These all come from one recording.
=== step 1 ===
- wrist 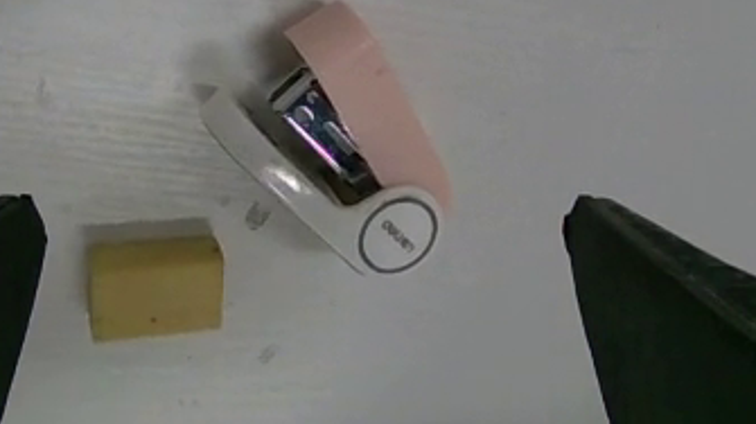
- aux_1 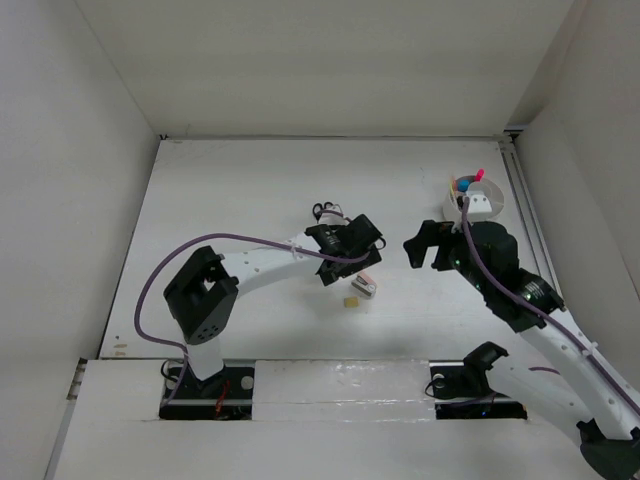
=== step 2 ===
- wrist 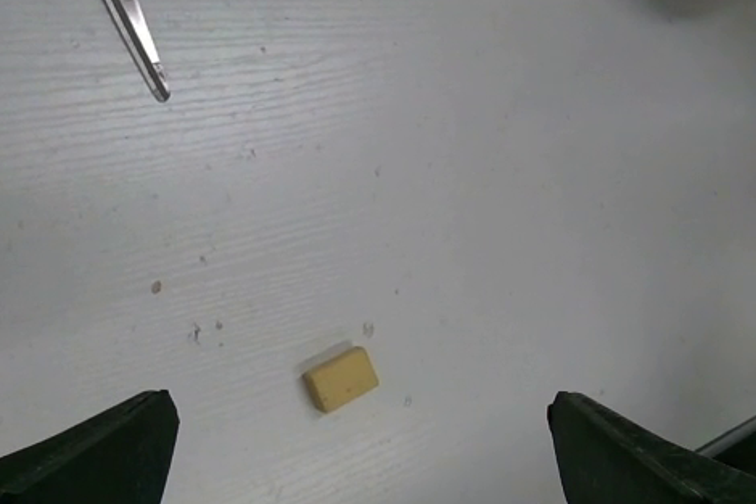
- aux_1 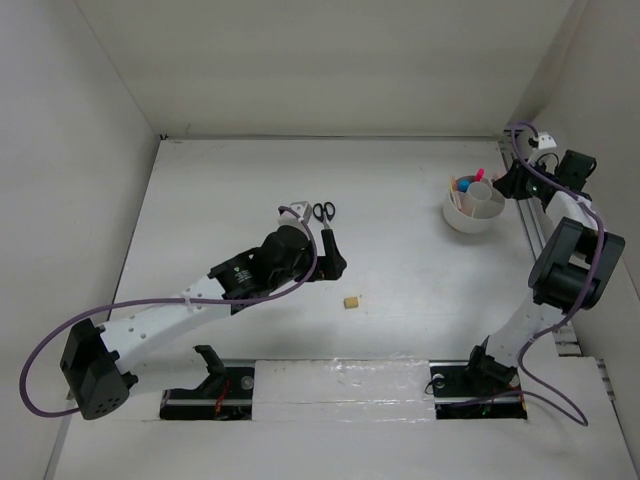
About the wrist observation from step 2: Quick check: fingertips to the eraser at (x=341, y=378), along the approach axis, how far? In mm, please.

100

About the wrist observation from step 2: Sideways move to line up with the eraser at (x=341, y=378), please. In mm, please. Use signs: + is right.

-16

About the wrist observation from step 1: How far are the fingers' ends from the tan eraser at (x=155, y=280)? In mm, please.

78

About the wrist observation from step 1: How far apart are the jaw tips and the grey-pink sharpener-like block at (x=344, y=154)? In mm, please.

58

